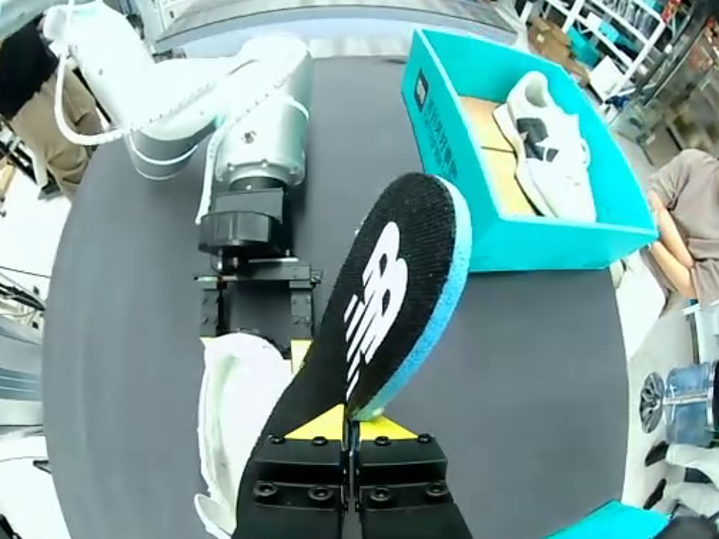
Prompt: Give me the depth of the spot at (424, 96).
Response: 37.0 cm

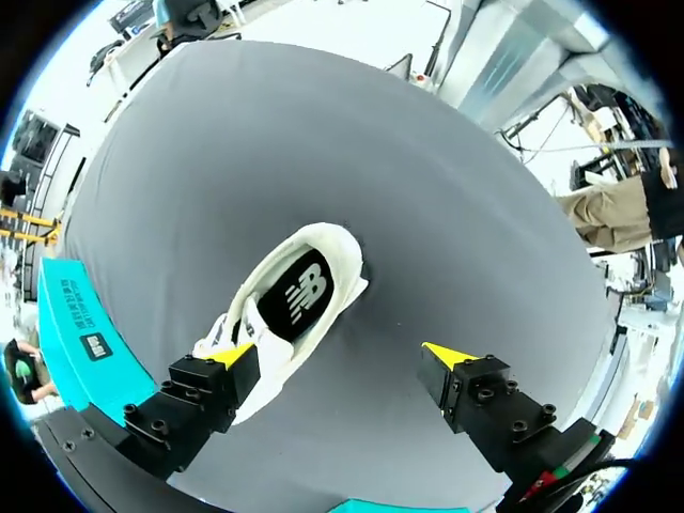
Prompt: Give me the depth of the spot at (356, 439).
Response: 24.1 cm

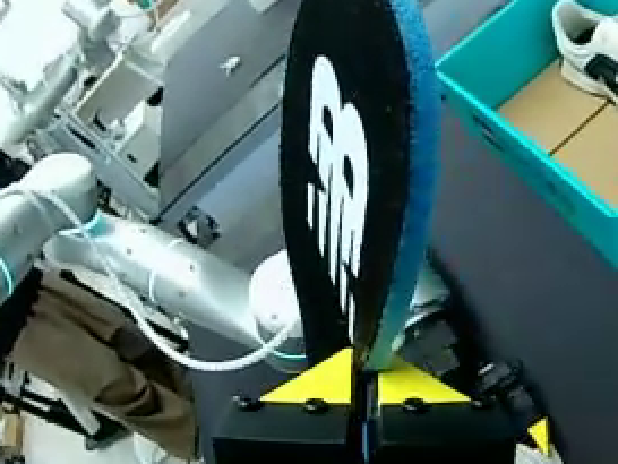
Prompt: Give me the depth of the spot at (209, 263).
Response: 61.8 cm

